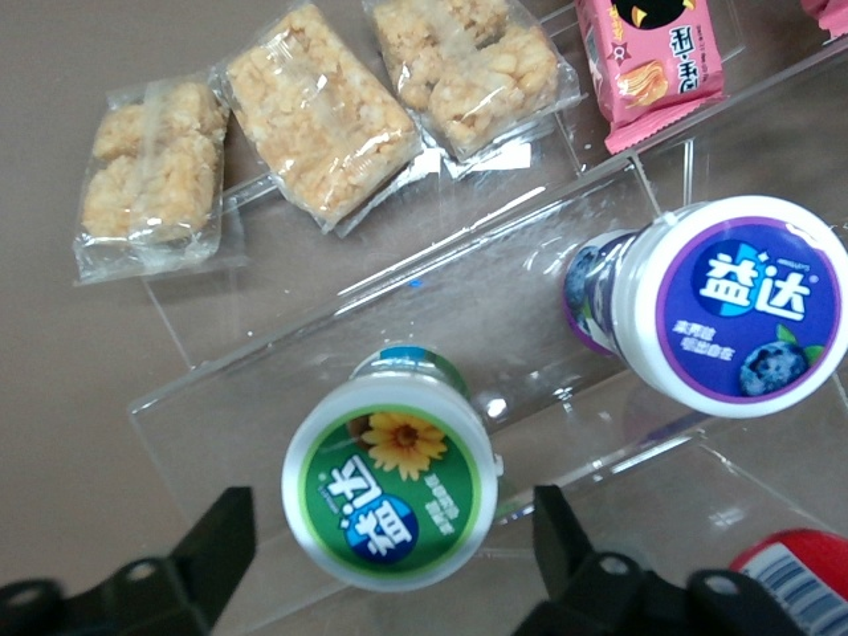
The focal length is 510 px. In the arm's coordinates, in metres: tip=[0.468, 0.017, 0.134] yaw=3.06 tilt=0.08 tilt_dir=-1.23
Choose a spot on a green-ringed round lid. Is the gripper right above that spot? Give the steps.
Green-ringed round lid: at (392, 480)
Going straight down, the gripper lands at: (397, 494)
Error right in the picture: about 0.002 m
Error up in the picture: about 0.015 m
Picture right, in the arm's axes = (cos(yaw), sin(yaw)) = (cos(3.06), sin(3.06)) = (-0.997, 0.082)
Picture up, in the arm's axes = (-sin(yaw), cos(yaw)) = (-0.082, -0.997)
Move = error right * picture right + error up * picture up = 0.002 * (-0.997, 0.082) + 0.015 * (-0.082, -0.997) = (-0.003, -0.015) m
New position = tip + move = (0.468, 0.017) + (-0.003, -0.015) = (0.465, 0.002) m
Distance to move = sqrt((-0.003)^2 + (-0.015)^2) = 0.015 m
Lined up (within 0.02 m)? 0.015 < 0.02, so yes
